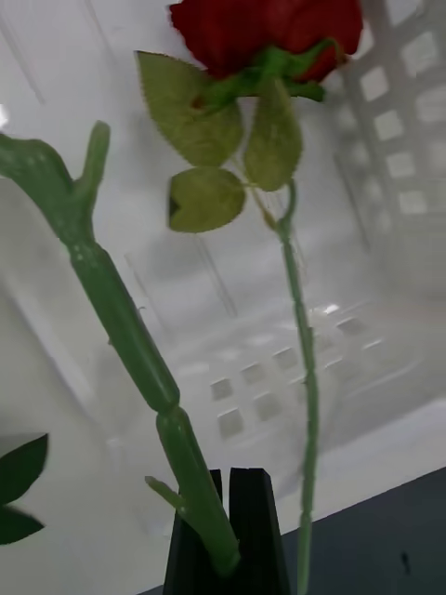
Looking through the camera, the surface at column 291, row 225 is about 25.1 cm away.
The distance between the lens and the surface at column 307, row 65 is 18.5 cm.
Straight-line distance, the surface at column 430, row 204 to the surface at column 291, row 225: 8.5 cm.
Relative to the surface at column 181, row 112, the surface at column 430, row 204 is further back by 3.1 cm.
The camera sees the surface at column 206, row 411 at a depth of 23.9 cm.
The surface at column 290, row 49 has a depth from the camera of 17.5 cm.
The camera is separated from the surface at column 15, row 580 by 31.5 cm.
